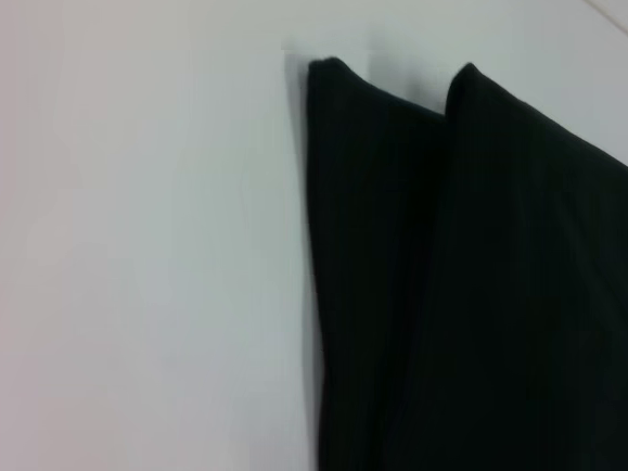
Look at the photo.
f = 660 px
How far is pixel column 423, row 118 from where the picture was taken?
About 0.269m.
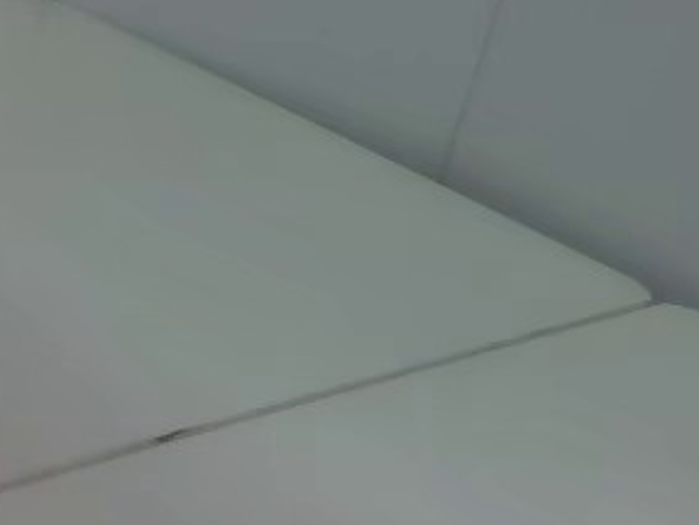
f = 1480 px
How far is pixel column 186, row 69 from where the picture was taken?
About 1.132m.
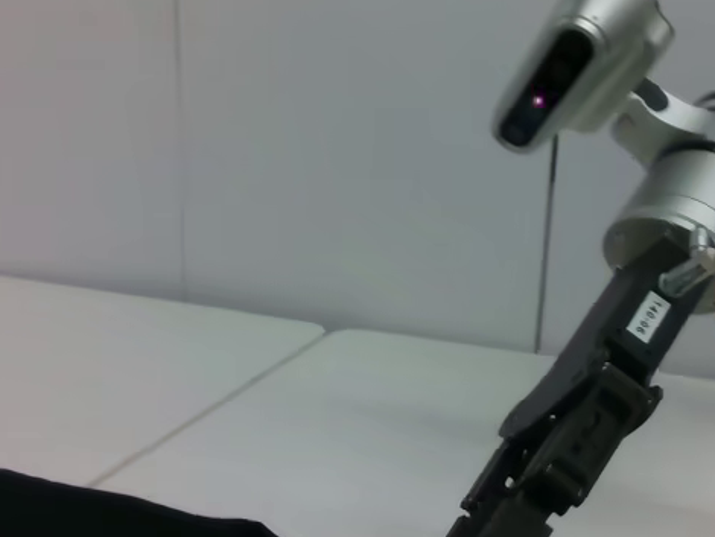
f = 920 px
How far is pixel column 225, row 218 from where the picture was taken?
About 0.980m.
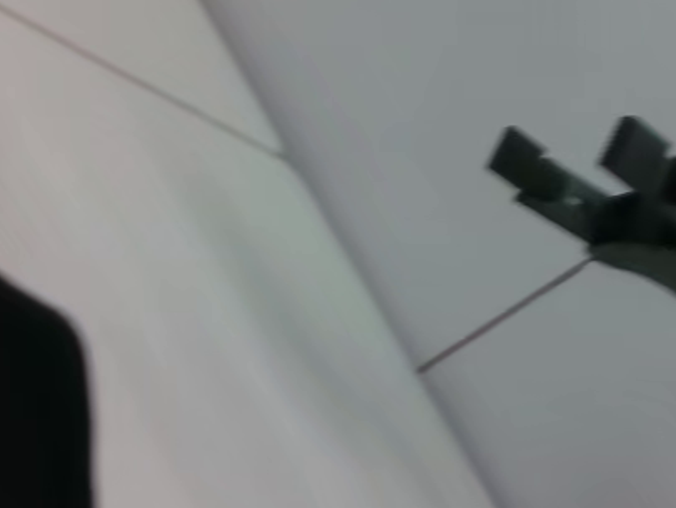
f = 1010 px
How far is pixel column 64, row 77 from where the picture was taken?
About 0.504m.
